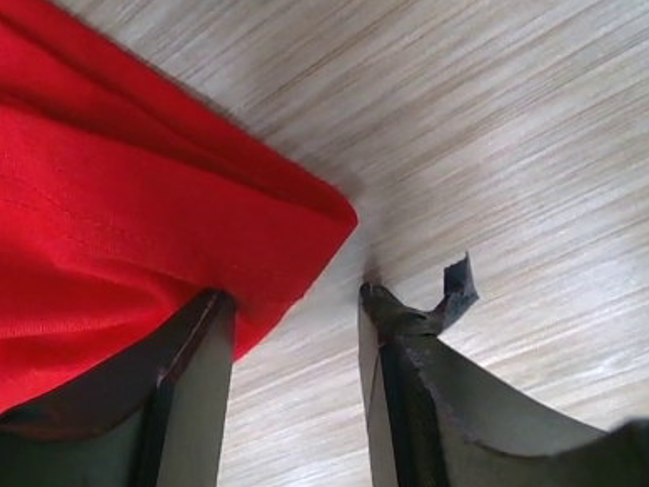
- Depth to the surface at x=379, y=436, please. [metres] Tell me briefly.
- Looking through the camera, the surface at x=379, y=436 is about 0.128m away.
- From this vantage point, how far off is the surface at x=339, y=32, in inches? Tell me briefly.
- From where the picture was taken, the surface at x=339, y=32 is about 4.5in away.
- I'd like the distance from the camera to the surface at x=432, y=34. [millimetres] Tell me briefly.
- In this image, the depth of the surface at x=432, y=34 is roughly 113mm.
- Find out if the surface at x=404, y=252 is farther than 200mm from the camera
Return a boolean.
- false
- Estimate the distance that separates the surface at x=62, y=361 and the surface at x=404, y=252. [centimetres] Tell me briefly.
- The 3D distance between the surface at x=62, y=361 and the surface at x=404, y=252 comes to 8.8cm.
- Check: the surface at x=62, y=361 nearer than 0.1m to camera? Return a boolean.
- false
